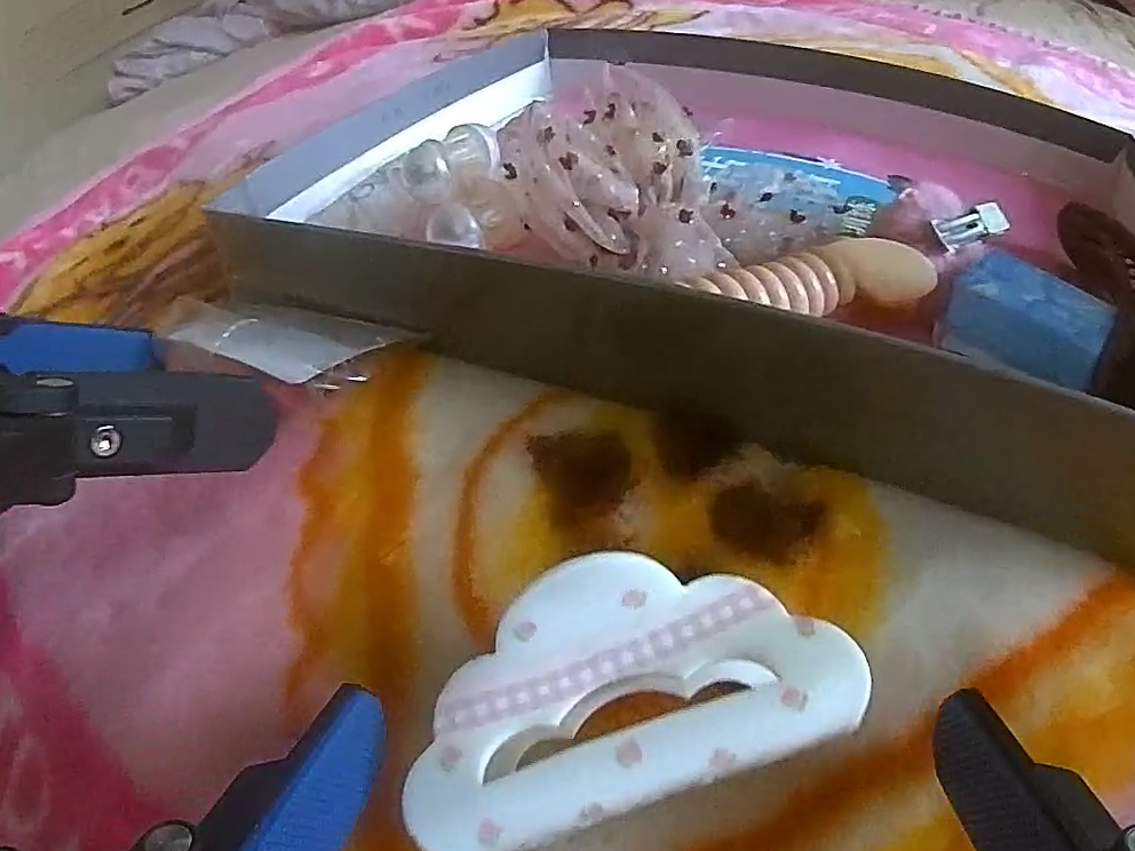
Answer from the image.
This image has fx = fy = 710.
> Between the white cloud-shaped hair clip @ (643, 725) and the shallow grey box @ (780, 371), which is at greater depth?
The shallow grey box is deeper.
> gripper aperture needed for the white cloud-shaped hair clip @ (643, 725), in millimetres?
Around 40 mm, I'd say.
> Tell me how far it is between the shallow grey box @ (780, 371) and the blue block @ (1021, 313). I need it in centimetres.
About 6.7 cm.
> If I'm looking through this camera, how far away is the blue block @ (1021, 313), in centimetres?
About 15.0 cm from the camera.
